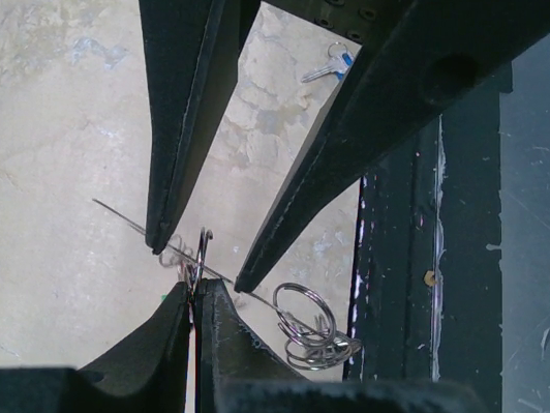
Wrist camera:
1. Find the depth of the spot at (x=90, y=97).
Around 40.7 cm.
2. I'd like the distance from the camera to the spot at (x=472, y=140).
It's about 40.3 cm away.
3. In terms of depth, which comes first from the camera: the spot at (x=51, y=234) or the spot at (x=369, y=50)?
The spot at (x=369, y=50) is closest.
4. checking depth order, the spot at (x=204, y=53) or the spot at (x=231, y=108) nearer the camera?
The spot at (x=204, y=53) is closer.
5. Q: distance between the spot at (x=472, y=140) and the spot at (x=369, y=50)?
About 35.7 cm.
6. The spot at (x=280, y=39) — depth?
Maybe 43.7 cm.
